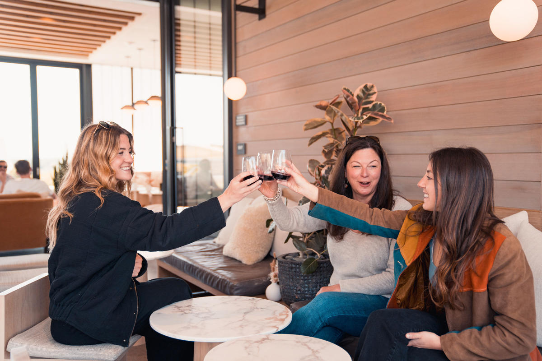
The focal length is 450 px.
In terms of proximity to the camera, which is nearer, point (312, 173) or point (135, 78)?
point (312, 173)

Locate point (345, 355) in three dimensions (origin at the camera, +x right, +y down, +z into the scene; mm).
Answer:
(211, 494, 1262)

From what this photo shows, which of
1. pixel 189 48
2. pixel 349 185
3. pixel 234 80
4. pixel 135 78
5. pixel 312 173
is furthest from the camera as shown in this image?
pixel 135 78

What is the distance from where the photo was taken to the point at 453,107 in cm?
225

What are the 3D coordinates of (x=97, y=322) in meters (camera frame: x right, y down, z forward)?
(-0.61, 0.50, 1.56)

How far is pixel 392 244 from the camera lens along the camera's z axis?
1.85 meters

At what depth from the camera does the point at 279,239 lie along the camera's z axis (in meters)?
3.11

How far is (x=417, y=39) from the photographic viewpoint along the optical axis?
2.42m

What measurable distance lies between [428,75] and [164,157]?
3064 millimetres

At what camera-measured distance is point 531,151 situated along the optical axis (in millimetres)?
1939

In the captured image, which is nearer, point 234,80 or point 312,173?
point 312,173

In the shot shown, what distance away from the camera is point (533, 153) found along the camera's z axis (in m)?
1.94

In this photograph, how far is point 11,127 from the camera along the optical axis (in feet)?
25.5

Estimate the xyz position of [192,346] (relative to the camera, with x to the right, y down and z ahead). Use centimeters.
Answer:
(-32, 67, 181)

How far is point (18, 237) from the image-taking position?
496 centimetres

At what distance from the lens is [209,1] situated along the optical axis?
14.5 ft

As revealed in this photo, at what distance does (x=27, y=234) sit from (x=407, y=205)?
4522 mm

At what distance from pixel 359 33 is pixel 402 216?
1.54 metres

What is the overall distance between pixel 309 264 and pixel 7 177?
5.45 metres

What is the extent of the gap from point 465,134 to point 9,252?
5.36m

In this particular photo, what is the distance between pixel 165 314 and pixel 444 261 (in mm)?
960

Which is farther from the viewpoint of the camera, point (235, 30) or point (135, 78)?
point (135, 78)

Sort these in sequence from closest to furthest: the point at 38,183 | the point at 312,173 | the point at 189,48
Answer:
the point at 312,173 < the point at 189,48 < the point at 38,183
